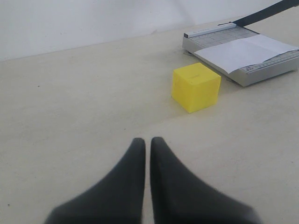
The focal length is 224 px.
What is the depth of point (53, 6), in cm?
55.7
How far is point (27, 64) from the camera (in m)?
0.552
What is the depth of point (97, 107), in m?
0.419
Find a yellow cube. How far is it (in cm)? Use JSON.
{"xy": [196, 87], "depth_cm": 37.1}
